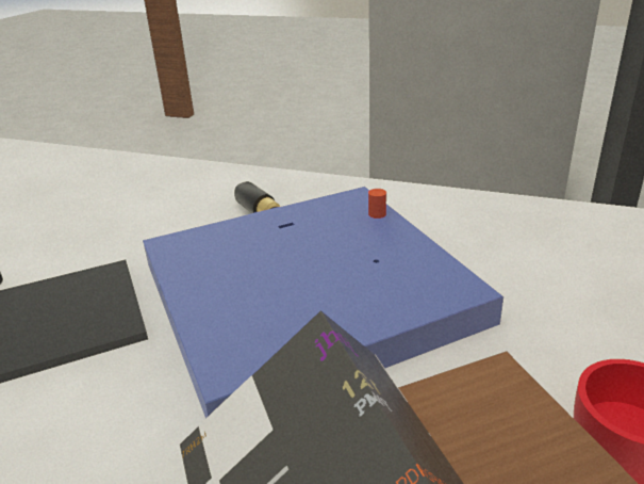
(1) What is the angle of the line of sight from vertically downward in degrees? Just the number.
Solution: 59
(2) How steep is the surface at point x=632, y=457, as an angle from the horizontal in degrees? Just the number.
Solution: 87
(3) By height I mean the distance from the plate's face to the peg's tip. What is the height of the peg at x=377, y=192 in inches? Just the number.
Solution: 0.7
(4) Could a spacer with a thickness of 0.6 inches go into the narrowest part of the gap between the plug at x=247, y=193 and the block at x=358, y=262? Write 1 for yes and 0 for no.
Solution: 0
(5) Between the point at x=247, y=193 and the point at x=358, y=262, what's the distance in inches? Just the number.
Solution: 5.2
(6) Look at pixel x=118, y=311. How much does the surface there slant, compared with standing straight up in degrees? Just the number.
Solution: 90
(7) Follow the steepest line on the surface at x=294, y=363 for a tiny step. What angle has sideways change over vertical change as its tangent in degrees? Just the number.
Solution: 53
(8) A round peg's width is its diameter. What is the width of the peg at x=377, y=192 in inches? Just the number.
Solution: 0.5
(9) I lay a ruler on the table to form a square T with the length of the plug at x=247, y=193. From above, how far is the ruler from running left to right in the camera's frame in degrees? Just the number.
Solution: 34
